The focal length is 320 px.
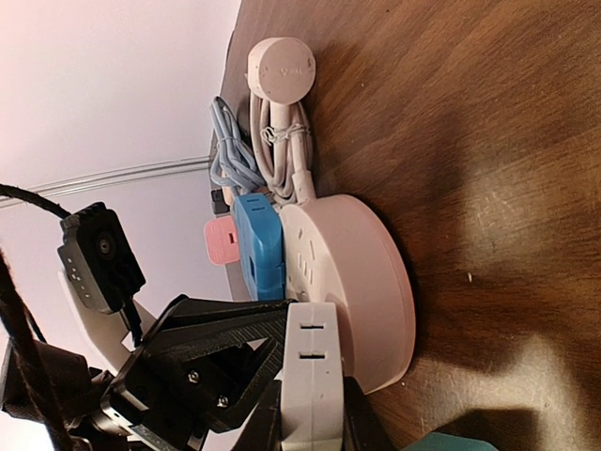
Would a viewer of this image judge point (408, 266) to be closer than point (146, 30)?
Yes

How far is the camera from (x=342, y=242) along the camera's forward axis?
0.115m

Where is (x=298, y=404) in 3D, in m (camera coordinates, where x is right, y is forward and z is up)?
(-0.002, 0.072, -0.046)

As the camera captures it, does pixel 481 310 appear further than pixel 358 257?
No

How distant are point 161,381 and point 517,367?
15.2 cm

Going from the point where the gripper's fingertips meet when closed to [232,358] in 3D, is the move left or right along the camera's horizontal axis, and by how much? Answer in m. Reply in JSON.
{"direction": "left", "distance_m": 0.040}

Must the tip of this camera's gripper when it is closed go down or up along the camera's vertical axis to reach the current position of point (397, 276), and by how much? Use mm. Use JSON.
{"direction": "up", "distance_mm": 36}

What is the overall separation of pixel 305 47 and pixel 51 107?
19.50 inches

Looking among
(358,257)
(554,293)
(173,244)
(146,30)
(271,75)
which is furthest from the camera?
(173,244)

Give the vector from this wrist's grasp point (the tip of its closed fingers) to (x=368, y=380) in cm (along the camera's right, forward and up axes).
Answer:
(2.2, 1.5, -0.4)

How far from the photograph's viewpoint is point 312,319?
0.101 meters

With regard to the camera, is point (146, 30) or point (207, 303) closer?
point (207, 303)

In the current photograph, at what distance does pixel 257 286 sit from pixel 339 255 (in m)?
0.076

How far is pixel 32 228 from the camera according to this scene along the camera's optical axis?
664 mm

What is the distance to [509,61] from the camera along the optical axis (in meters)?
0.062

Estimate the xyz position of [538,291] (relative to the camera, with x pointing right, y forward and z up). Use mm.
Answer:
(61, 66, -18)

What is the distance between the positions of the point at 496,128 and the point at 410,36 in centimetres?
4.6

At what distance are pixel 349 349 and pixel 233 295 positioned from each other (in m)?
0.686

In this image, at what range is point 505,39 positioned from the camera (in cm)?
6.1

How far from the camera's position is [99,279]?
0.440 ft

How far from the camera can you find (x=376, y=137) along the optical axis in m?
0.125

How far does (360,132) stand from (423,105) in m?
0.041

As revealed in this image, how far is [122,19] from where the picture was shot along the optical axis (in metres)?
0.282

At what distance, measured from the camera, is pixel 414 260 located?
11.5cm

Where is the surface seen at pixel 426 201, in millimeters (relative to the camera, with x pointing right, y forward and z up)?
(42, 104, 8)

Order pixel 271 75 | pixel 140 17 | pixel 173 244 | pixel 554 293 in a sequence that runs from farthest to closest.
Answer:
1. pixel 173 244
2. pixel 140 17
3. pixel 271 75
4. pixel 554 293

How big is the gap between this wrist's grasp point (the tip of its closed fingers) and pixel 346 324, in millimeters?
27
